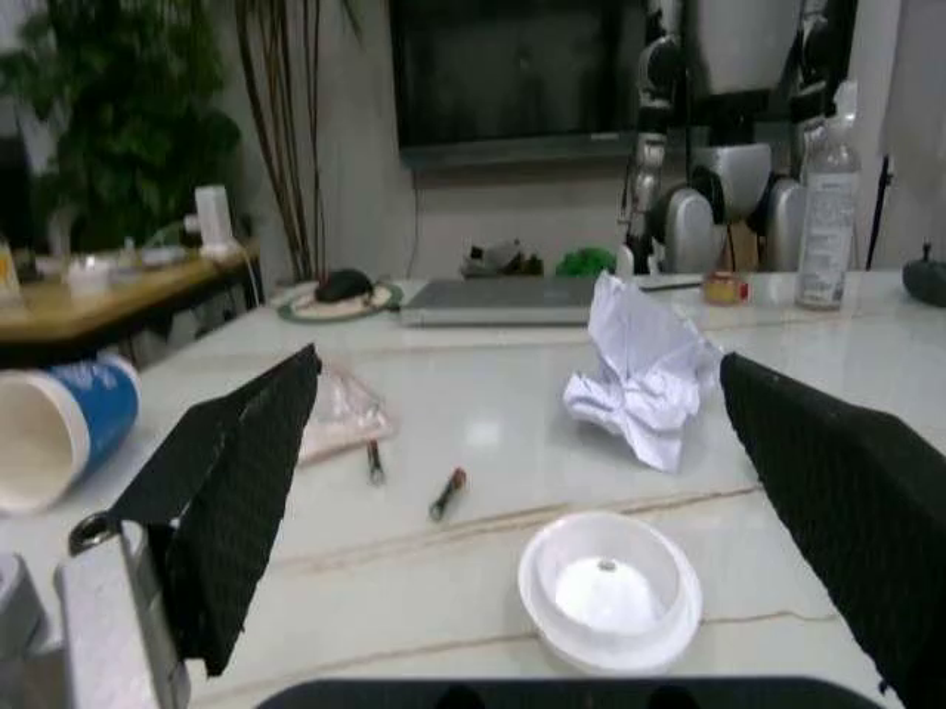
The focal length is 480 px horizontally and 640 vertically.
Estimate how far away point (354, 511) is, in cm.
34.4
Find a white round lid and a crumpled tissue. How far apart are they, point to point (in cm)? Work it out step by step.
White round lid: at (609, 590), depth ≈ 26.8 cm
Crumpled tissue: at (643, 371), depth ≈ 43.4 cm
Gap in the image plane ≈ 12.0 cm
Depth gap = 43.4 − 26.8 = 16.6 cm
Straight-line distance = √(gap in the image plane² + depth gap²) = √(12.0² + 16.6²) = 20.5 cm
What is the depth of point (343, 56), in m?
2.46
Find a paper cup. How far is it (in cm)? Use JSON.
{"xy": [61, 429], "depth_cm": 38.9}
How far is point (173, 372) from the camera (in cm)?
60.1
